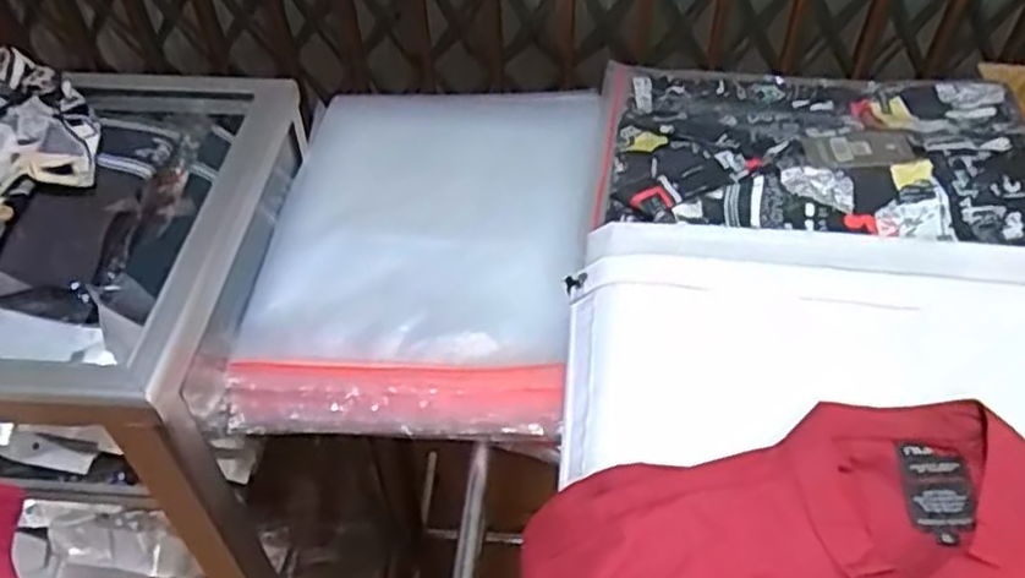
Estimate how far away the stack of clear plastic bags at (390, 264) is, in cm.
77.2
